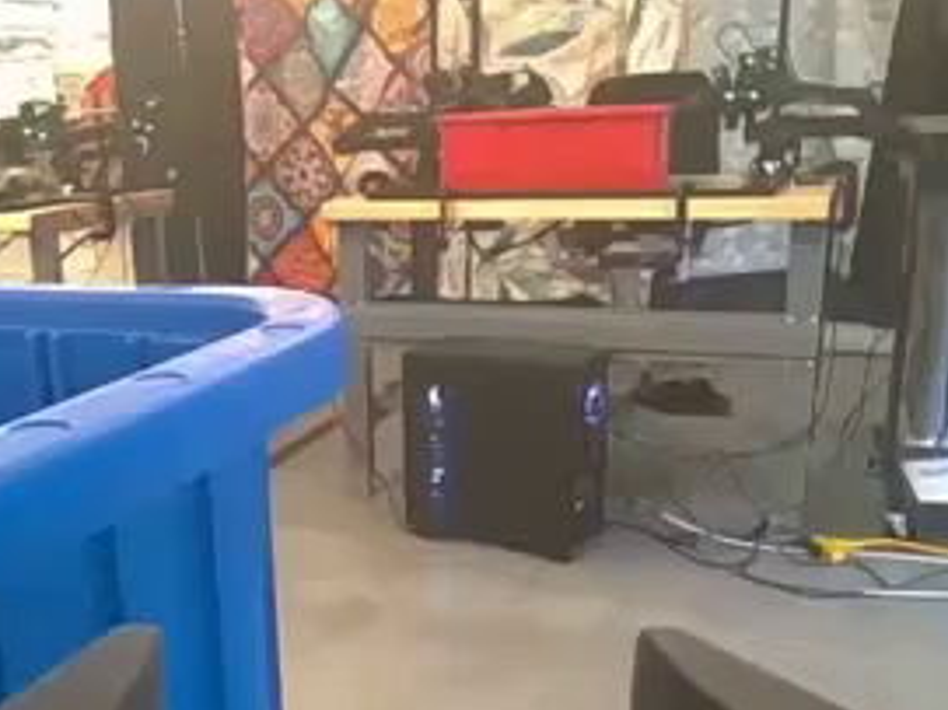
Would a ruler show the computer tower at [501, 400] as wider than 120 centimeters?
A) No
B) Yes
A
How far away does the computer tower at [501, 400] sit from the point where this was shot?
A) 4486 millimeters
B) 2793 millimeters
B
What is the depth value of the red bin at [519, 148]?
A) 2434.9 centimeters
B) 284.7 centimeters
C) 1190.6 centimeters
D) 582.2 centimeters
B
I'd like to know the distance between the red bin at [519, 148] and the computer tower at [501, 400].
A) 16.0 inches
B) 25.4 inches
B
